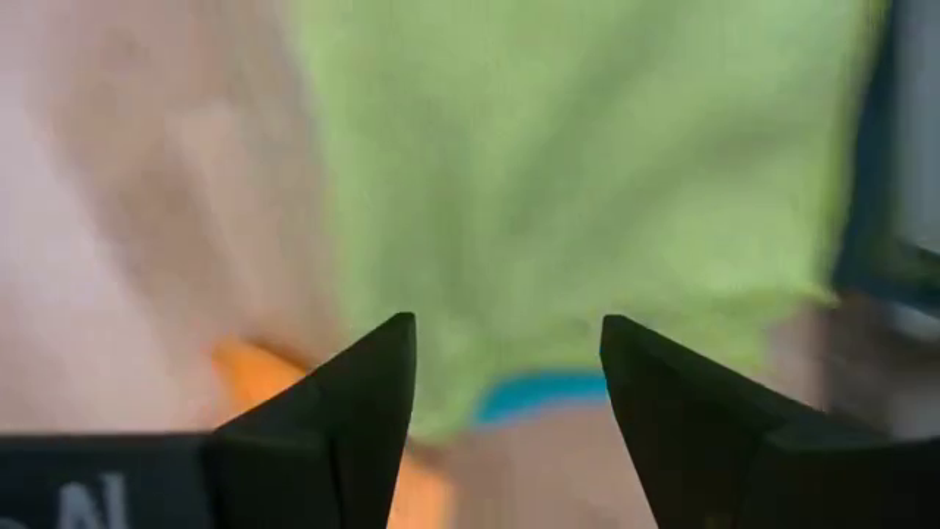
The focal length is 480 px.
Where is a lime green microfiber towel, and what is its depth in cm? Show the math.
Pixel: (585, 147)
Endpoints: (331, 220), (840, 220)
Apparent span = 840 - 331 = 509 px
True span ≈ 20.2 cm
Depth = focal length · true span / apparent span = 480 · 20.2 / 509 = 19.0 cm
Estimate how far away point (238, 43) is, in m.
0.172
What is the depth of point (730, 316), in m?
0.202
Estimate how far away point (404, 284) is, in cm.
20.3
